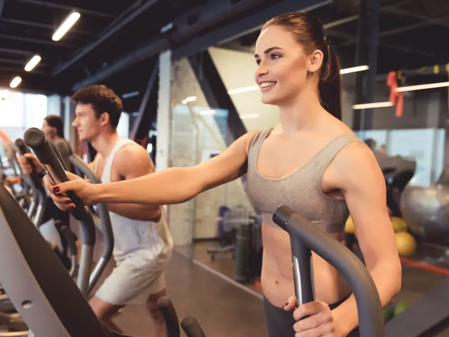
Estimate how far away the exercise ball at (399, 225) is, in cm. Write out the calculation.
Endpoints: (390, 217), (407, 230)
True span ≈ 16.0 cm
Span in pixels = sqrt((407 - 390)^2 + (230 - 217)^2) = 21 px
Focal length ≈ 410 px
Depth = focal length * true span / span in pixels = 410 * 16.0 / 21 = 312.4 cm
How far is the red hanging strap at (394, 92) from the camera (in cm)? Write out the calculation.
Endpoints: (392, 71), (398, 117)
True span ≈ 39.3 cm
Span in pixels = sqrt((398 - 392)^2 + (117 - 71)^2) = 46 px
Depth = focal length * true span / span in pixels = 410 * 39.3 / 46 = 350.3 cm
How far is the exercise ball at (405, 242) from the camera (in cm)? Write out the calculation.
Endpoints: (405, 231), (405, 256)
True span ≈ 18.6 cm
Span in pixels = 256 - 231 = 25 px
Depth = focal length * true span / span in pixels = 410 * 18.6 / 25 = 305.0 cm
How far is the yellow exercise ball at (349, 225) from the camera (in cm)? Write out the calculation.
Endpoints: (349, 215), (349, 233)
True span ≈ 12.7 cm
Span in pixels = 233 - 215 = 18 px
Depth = focal length * true span / span in pixels = 410 * 12.7 / 18 = 289.3 cm
